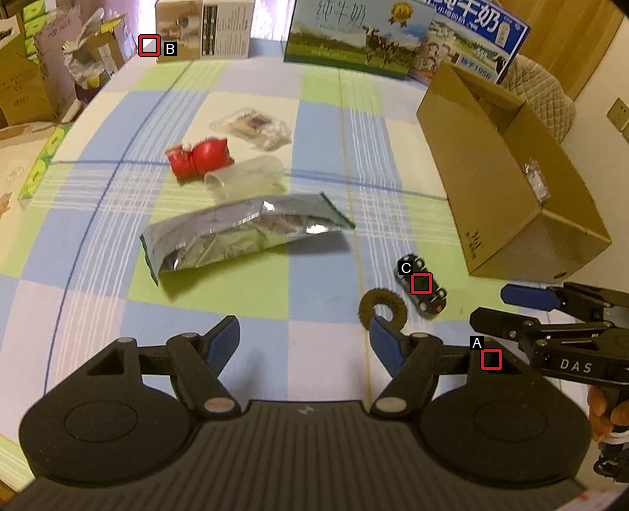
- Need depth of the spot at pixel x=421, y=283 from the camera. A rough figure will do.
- around 27cm
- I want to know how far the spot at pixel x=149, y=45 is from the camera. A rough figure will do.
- around 46cm
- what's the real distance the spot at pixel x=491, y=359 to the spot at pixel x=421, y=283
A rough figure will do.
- around 20cm
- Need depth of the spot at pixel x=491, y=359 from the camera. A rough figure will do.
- around 8cm
